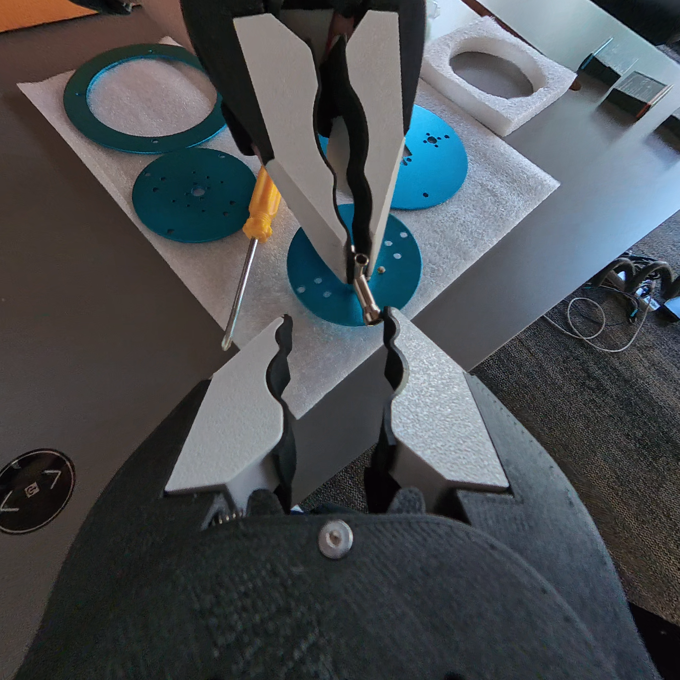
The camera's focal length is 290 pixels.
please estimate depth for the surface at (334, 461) It's about 15 cm away.
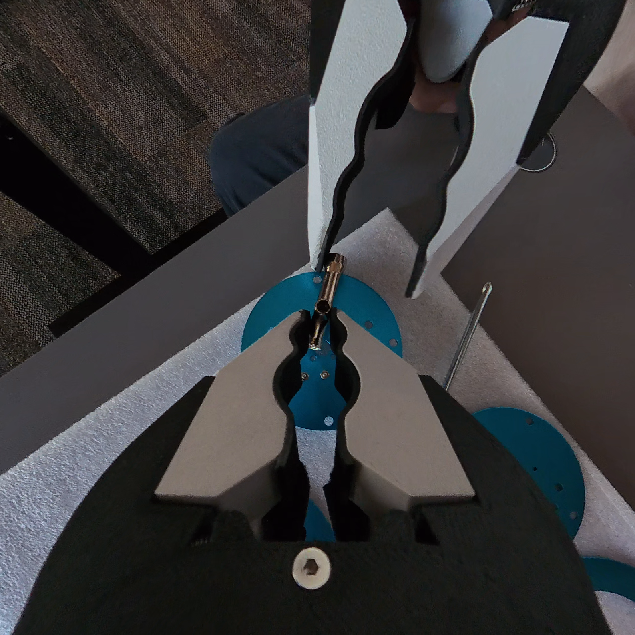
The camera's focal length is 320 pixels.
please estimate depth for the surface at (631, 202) It's about 21 cm away.
